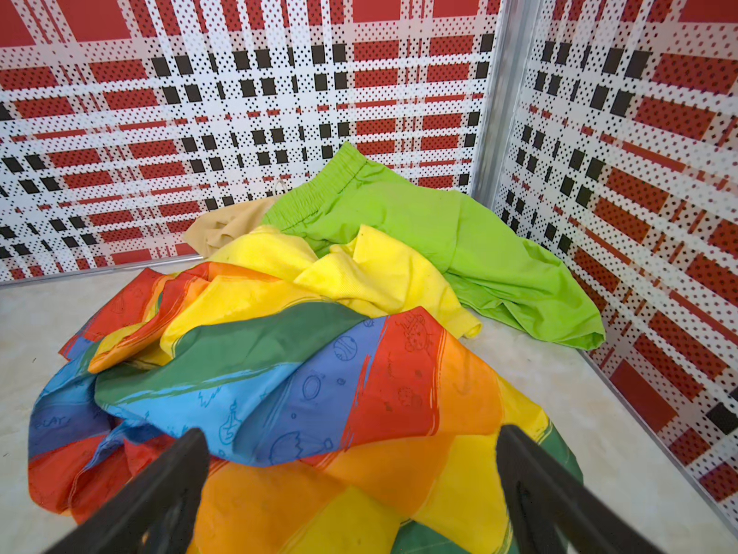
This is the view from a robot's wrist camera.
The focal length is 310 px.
depth of the spot at <664, 341>
Roughly is fine.
Answer:
about 13 inches
Please tell me whether the spot at <4, 330> or the spot at <72, 239> is farther from the camera.
Answer:
the spot at <72, 239>
how far apart the spot at <4, 330> and the spot at <373, 433>
Roughly is fine.
Answer:
about 22 inches
